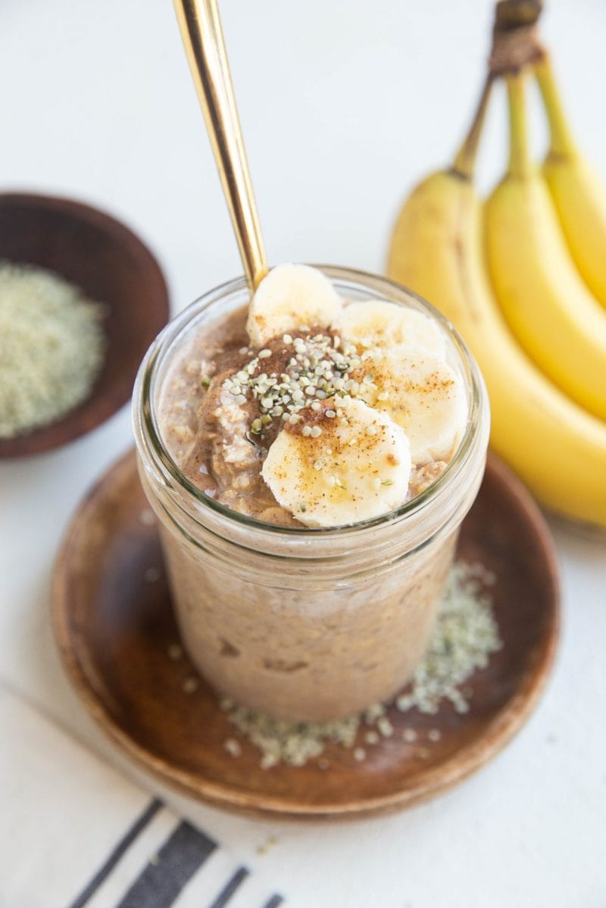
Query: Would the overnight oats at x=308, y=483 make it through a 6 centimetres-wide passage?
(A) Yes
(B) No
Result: (B)
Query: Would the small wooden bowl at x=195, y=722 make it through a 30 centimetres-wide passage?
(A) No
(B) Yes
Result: (B)
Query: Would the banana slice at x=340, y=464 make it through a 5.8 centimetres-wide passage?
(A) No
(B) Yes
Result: (B)
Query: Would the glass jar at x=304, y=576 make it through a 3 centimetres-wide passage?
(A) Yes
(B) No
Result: (B)
